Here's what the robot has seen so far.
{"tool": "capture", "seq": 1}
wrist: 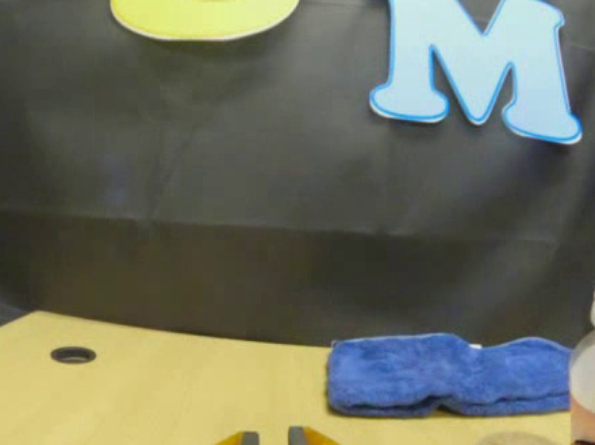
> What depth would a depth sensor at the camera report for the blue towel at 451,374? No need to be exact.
436 mm
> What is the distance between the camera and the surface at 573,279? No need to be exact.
626 mm
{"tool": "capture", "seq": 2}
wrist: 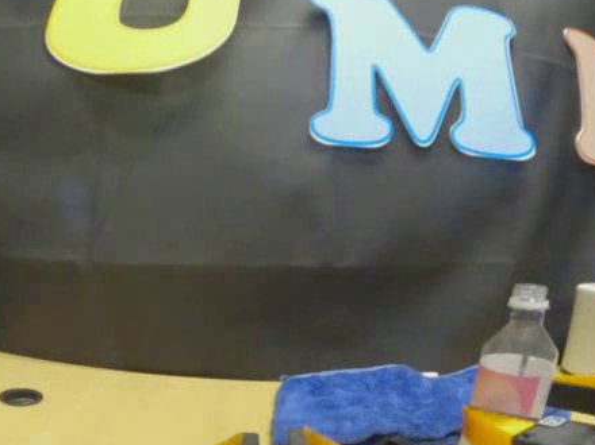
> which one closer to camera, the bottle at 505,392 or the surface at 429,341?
The bottle at 505,392
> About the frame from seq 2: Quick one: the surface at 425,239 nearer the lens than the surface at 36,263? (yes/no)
No
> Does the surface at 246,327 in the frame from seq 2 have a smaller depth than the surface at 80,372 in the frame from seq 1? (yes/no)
No
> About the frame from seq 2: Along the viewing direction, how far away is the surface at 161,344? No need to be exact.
574 mm
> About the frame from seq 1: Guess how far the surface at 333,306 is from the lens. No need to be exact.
625 mm
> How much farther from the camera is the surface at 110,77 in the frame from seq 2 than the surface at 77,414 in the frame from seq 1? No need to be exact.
236 mm
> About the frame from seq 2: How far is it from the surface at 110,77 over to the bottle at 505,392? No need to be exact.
638 mm
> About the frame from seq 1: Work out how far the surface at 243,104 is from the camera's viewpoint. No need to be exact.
591 mm
